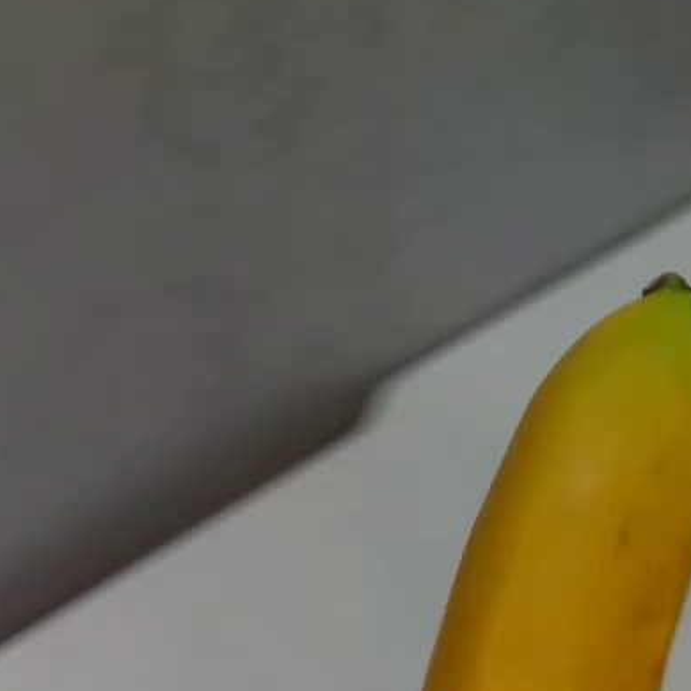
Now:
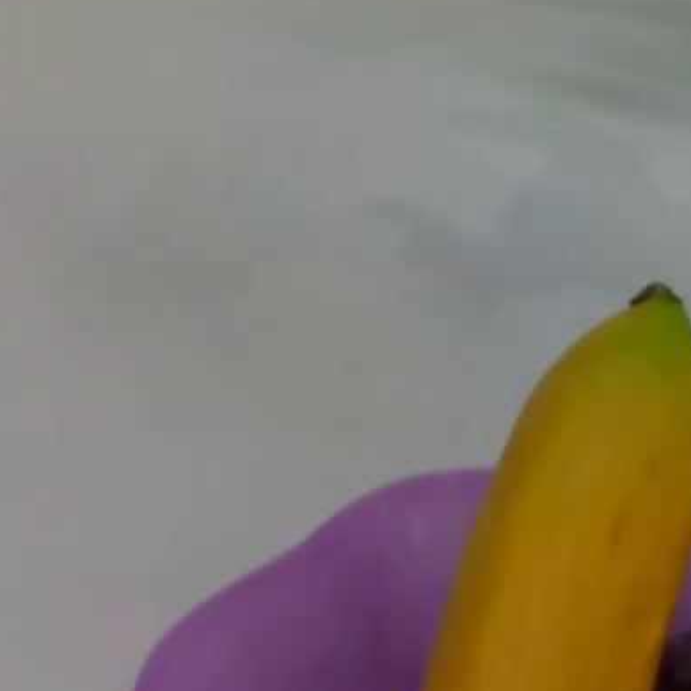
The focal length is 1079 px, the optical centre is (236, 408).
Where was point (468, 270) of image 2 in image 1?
out of view
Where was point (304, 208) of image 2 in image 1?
out of view
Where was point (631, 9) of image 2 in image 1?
out of view
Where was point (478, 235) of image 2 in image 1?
out of view
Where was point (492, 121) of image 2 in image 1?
out of view
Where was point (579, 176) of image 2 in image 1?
out of view
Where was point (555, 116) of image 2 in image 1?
out of view
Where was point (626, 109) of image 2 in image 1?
out of view
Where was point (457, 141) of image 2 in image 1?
out of view
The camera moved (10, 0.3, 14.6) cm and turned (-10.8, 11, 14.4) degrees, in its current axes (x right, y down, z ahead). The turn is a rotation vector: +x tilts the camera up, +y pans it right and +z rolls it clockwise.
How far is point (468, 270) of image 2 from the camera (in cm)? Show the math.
Match in image 1: out of view, so can't triangulate
Estimated depth: about 37.2 cm
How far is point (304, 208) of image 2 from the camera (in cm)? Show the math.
Match in image 1: out of view, so can't triangulate
Estimated depth: about 40.4 cm
